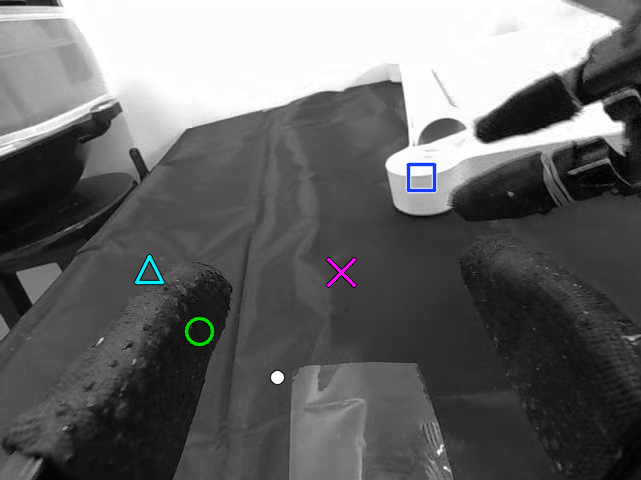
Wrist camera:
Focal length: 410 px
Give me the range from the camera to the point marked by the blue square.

273 mm or so.

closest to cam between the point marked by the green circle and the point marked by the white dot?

Should be the point marked by the green circle.

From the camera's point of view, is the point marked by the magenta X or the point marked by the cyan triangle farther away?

The point marked by the cyan triangle is the more distant one.

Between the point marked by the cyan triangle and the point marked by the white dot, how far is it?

Close to 171 mm.

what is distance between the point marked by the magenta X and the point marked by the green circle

That's roughly 177 mm.

